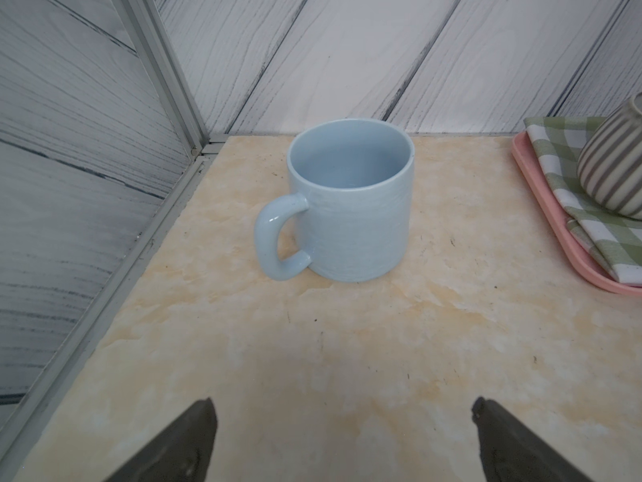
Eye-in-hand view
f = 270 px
Query: Pixel (453, 55) closer than pixel (49, 336)?
Result: No
Query: How far into the scene is pixel (501, 380), counting from the camera? (Unit: millimetres)
Result: 163
Query: Which is the closer of the two, pixel (492, 252) or pixel (59, 462)?
Result: pixel (59, 462)
Query: From this vantage point, how far off is pixel (88, 389)? (Unit: millimetres)
Result: 190
Query: does the camera sit more than 100 mm from pixel (367, 199)
Result: Yes
Query: Please compute the straight-line distance between pixel (453, 55) and pixel (501, 380). (Unit: millimetres)
Result: 340
